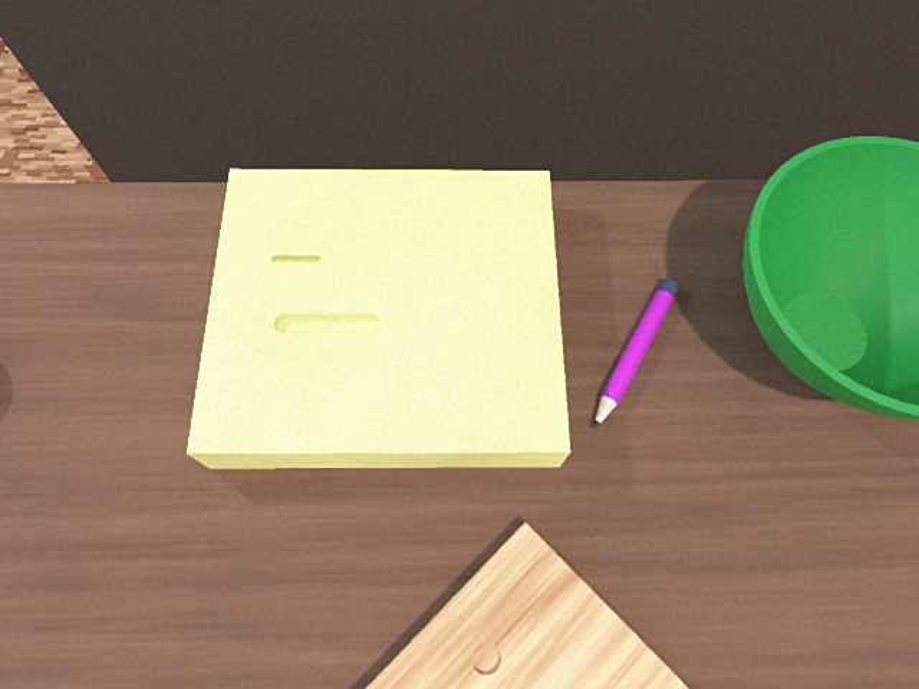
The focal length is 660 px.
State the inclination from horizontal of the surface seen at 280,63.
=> 90 degrees
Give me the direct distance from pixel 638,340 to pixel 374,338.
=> 134 mm
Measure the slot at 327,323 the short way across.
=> 10 mm
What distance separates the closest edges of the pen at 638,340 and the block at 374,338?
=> 17 mm
